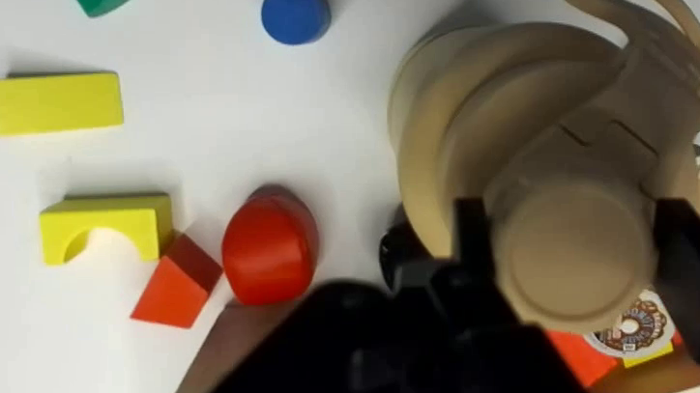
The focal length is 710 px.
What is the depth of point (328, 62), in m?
0.41
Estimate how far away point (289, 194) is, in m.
0.42
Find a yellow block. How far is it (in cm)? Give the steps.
Position in the image: (35, 102)
Edge pixels: (49, 76), (54, 131)
Size in the image = sqrt((54 - 49)**2 + (131 - 76)**2) = 55 px
Physical size ~ 3.0 cm
Distance = focal length * physical size / size in the image = 710 * 3.0 / 55 = 38.7 cm
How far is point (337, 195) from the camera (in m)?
0.42
